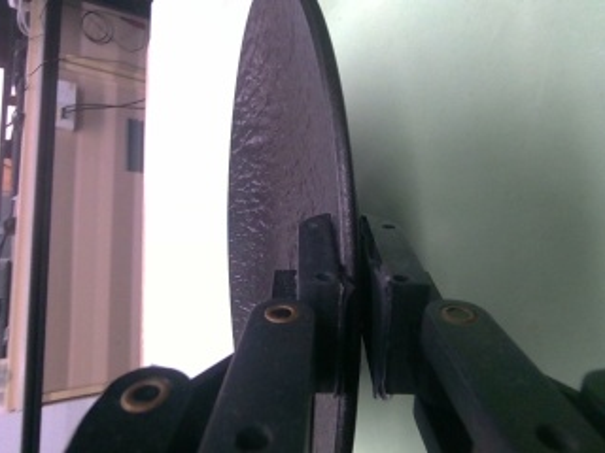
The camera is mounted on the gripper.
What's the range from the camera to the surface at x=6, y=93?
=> 161.6cm
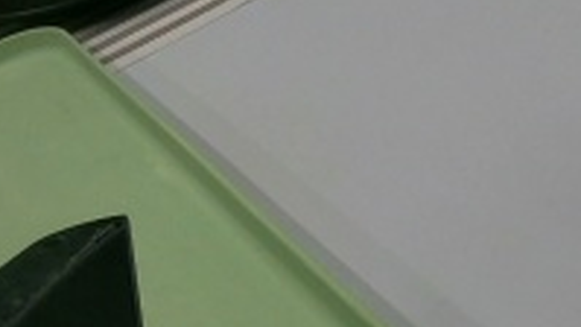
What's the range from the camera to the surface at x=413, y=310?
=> 18.9cm
